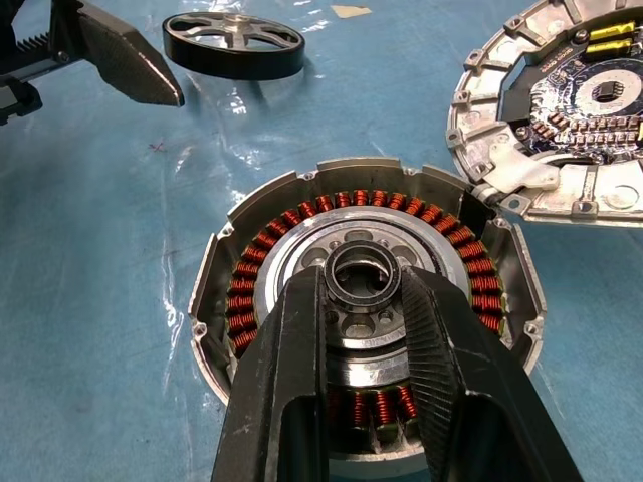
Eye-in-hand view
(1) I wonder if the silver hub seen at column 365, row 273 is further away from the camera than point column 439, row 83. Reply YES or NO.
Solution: NO.
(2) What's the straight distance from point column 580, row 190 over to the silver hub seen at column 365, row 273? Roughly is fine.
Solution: 6 cm.
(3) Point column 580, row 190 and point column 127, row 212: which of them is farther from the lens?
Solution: Point column 127, row 212.
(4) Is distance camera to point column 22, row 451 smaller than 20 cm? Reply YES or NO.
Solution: YES.
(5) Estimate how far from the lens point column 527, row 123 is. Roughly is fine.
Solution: 12 cm.
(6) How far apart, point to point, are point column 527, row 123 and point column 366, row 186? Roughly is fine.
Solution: 5 cm.
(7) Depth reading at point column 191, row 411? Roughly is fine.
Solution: 13 cm.
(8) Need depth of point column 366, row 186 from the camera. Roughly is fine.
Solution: 13 cm.
